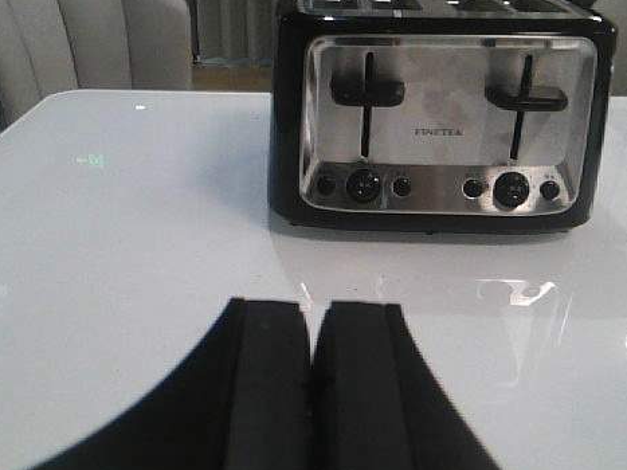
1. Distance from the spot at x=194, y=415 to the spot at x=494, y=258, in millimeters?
450
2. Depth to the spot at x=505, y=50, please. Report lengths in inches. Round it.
18
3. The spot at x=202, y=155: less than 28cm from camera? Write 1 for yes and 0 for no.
0
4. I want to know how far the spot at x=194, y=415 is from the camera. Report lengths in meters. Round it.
0.08
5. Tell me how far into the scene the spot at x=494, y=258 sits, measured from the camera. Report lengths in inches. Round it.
20
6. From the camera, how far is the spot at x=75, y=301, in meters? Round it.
0.44
